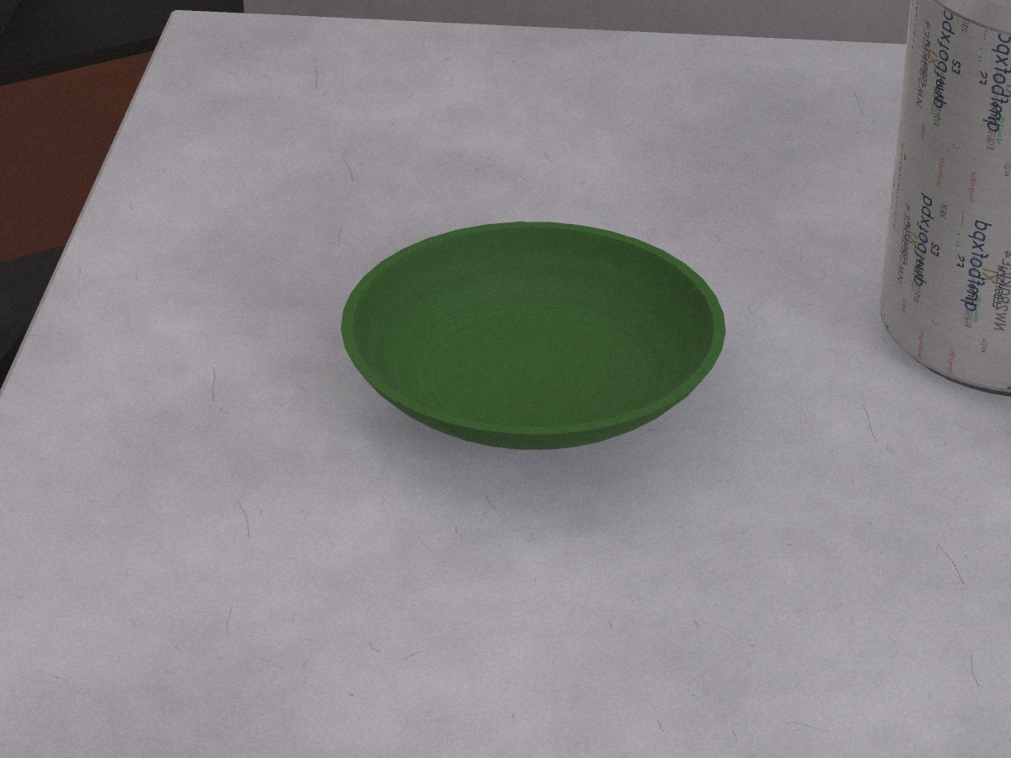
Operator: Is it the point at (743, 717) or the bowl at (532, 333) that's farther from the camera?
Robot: Farther: the bowl at (532, 333)
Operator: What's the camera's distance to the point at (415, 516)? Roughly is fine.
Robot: It's about 627 millimetres away.
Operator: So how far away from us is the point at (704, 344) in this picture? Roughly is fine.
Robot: Close to 659 millimetres.
